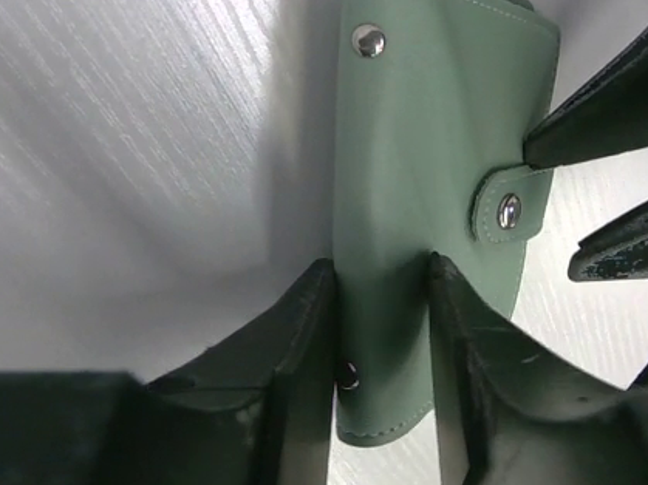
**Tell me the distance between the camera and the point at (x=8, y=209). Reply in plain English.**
112 millimeters.

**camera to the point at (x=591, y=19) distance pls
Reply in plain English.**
Estimated at 176 millimeters.

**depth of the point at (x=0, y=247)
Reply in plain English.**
It's about 113 millimeters away.

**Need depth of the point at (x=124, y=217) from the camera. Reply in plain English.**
It's 123 millimeters away.

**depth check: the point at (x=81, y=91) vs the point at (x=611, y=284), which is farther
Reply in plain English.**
It's the point at (x=611, y=284).

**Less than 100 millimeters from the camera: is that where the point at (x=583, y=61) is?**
nope

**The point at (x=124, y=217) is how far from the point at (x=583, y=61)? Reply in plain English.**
Estimated: 144 millimeters.

